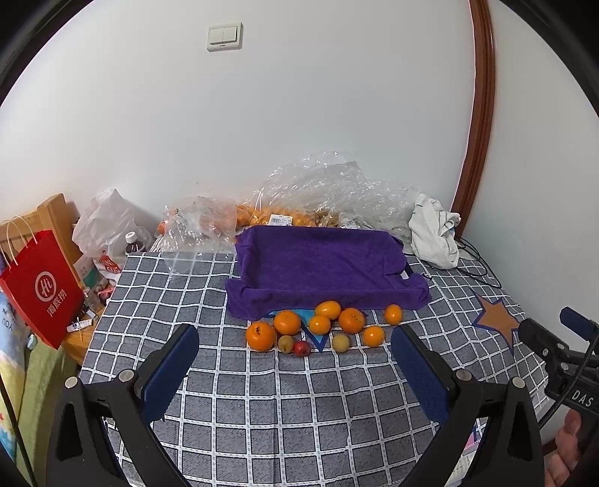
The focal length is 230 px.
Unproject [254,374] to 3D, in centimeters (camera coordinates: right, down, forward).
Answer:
(-5.7, 15.5, 28.1)

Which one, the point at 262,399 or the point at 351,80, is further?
the point at 351,80

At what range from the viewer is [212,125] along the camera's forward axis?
0.503m

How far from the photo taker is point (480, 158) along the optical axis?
53.6 cm

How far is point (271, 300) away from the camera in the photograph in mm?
360

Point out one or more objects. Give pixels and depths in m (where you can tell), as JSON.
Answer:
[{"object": "fruits", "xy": [322, 326], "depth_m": 0.332}, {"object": "purple towel", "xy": [325, 268], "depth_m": 0.466}, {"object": "bunched white cloth", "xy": [434, 232], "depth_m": 0.488}, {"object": "red paper bag", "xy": [39, 287]}, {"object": "white plastic bag", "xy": [106, 221], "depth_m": 0.440}, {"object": "checked cloth", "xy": [299, 393], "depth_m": 0.258}]

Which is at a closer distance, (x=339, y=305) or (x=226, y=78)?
(x=339, y=305)

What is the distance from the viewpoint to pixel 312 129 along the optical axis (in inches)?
21.27

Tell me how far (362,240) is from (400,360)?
1.521 feet

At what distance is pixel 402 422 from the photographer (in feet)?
0.729

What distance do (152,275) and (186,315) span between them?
139 millimetres

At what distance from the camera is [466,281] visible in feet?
1.509

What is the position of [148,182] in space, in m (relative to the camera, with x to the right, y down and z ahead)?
(-0.445, -0.231, 0.564)

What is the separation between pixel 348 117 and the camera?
0.524 m

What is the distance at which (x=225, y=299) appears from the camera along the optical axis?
1.253 ft

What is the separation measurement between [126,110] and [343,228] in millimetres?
706

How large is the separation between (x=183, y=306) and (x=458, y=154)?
2.960 feet
